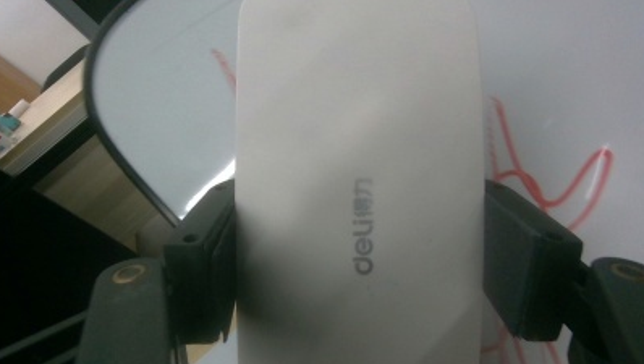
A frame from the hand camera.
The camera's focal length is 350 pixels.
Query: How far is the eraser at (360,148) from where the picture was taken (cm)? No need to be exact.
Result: It's about 8 centimetres away.
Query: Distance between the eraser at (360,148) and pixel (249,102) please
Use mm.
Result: It's about 29 millimetres.
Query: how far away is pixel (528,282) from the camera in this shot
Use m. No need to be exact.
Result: Its depth is about 0.07 metres.
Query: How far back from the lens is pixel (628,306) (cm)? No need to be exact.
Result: It's about 6 centimetres away.
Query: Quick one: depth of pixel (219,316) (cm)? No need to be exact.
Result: Somewhere near 7 centimetres.
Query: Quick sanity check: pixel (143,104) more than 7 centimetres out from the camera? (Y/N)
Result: Y.
